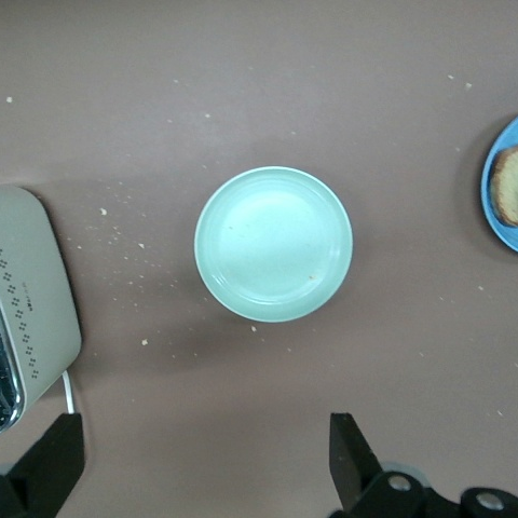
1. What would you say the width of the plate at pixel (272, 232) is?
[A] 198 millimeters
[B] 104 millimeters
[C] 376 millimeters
[A] 198 millimeters
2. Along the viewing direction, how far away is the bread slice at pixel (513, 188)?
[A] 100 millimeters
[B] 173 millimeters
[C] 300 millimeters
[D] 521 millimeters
[D] 521 millimeters
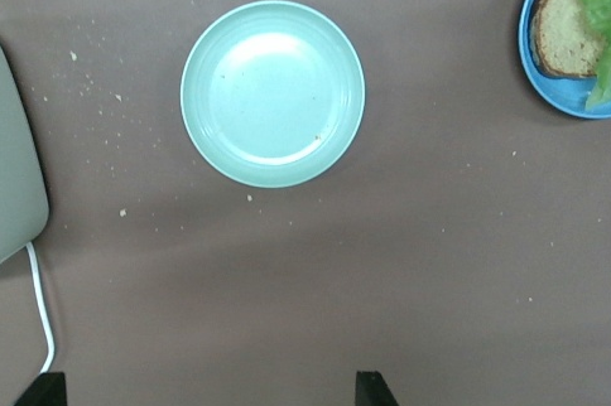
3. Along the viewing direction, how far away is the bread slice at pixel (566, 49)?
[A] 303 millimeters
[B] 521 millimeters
[B] 521 millimeters
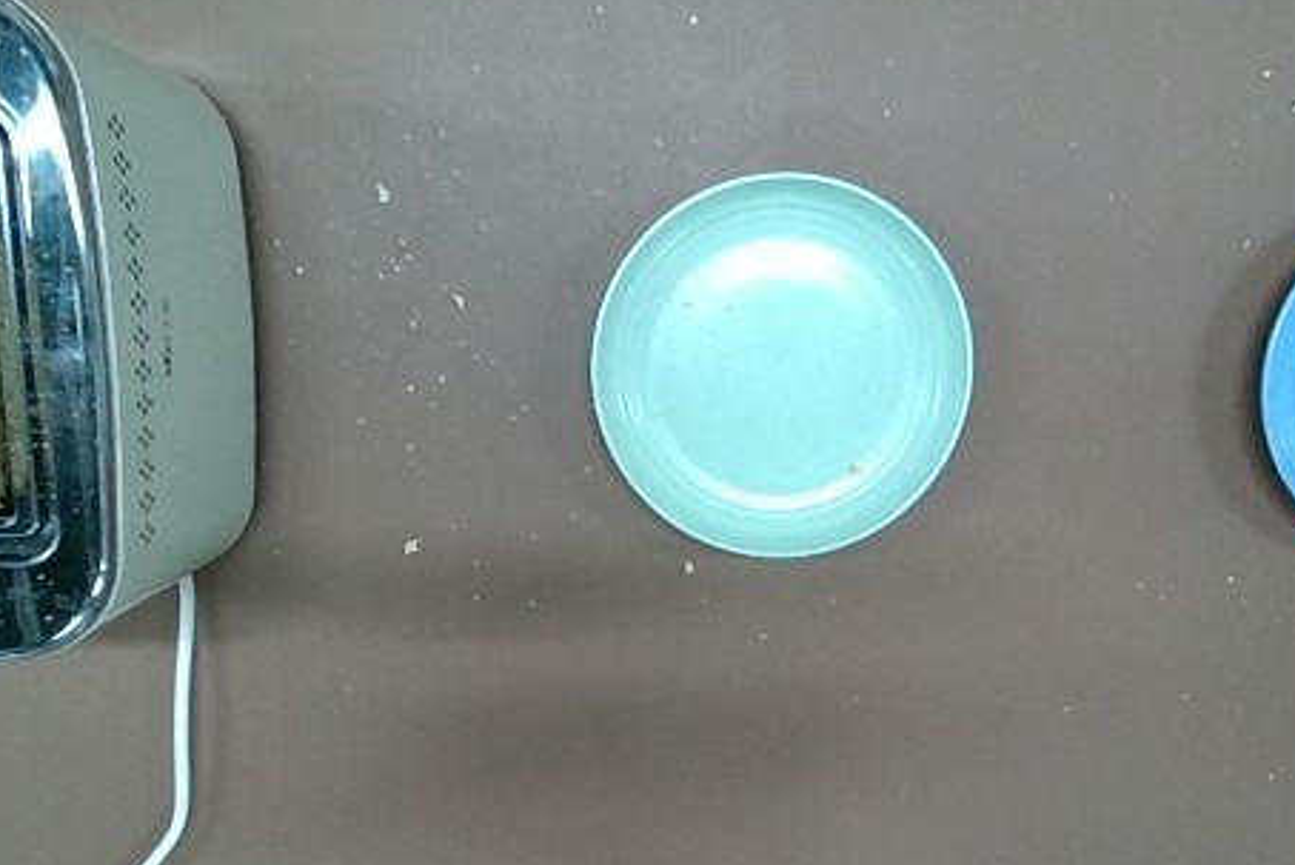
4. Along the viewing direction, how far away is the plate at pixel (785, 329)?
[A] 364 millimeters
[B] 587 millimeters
[B] 587 millimeters
